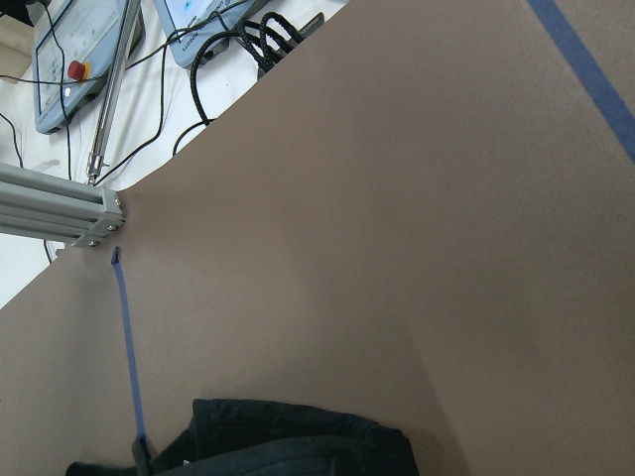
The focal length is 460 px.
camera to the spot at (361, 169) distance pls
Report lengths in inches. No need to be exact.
12 in.

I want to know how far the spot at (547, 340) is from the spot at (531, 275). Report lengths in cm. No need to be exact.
3 cm.

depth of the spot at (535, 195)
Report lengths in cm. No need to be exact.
23 cm.

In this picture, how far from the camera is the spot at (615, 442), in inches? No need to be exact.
8 in.

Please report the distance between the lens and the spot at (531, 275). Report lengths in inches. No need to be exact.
9 in.

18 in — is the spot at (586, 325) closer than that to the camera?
Yep.

